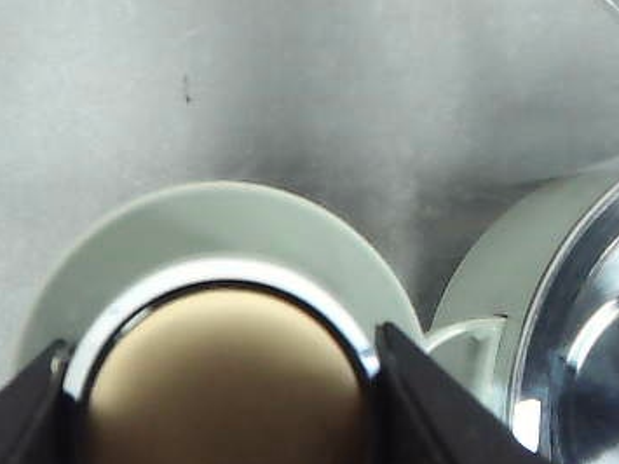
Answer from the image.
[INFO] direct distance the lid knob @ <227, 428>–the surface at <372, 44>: 14.4 inches
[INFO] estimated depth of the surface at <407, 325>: 8.1 inches
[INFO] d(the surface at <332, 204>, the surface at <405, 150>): 2.0 inches
